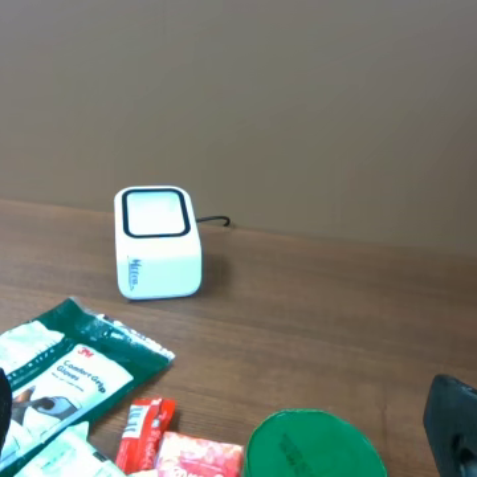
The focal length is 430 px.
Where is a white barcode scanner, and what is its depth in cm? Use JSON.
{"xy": [159, 249], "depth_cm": 44.4}
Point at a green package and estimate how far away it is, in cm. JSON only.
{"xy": [73, 358], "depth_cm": 35.6}
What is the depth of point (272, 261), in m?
0.55
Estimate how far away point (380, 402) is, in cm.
34.5
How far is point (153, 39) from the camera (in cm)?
55.7
